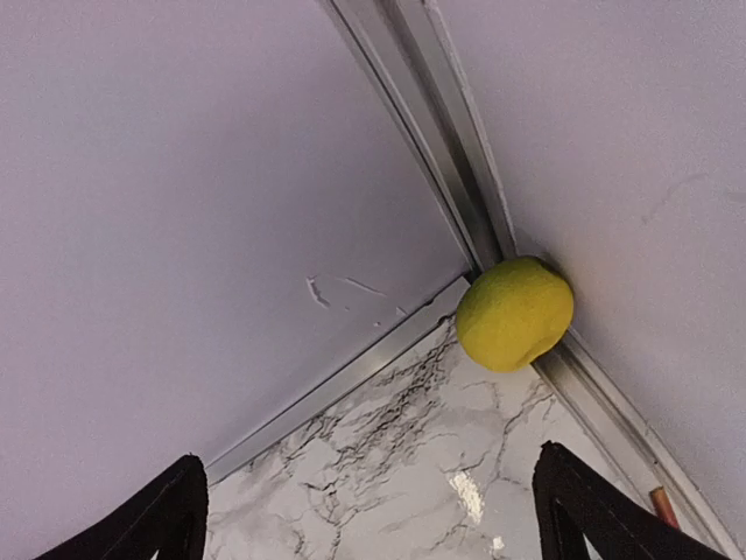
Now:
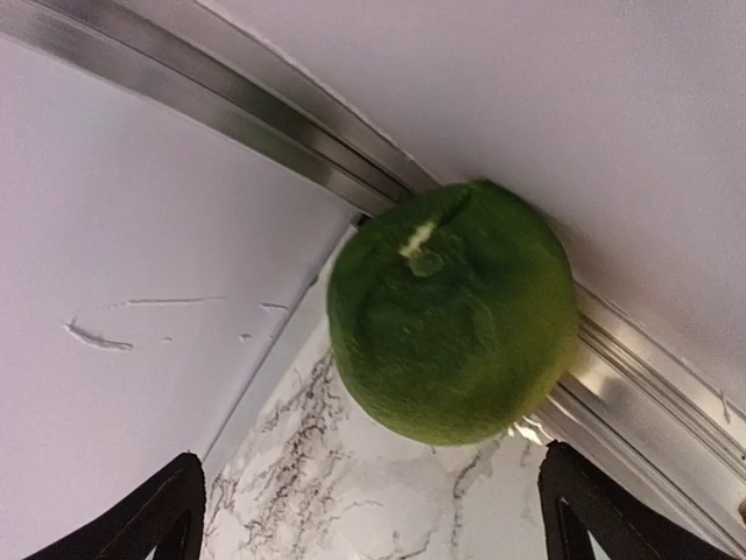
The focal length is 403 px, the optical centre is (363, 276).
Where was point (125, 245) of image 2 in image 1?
[368, 246]
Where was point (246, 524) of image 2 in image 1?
[339, 449]
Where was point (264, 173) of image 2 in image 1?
[445, 234]
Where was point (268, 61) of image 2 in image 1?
[495, 193]
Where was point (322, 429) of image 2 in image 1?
[427, 388]
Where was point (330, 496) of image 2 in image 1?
[422, 429]
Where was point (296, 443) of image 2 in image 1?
[404, 395]
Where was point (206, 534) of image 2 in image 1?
[290, 458]
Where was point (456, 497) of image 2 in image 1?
[505, 433]
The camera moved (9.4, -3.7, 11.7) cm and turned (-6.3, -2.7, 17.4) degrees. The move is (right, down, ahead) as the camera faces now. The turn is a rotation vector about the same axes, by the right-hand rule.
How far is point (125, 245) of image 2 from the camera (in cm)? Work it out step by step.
In image 1: (368, 246)
Lens distortion: too large to triangulate
Depth by eye ≈ 13.2 cm
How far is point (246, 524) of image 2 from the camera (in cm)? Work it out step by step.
In image 1: (339, 449)
Lens distortion: too large to triangulate
Depth by eye ≈ 18.2 cm
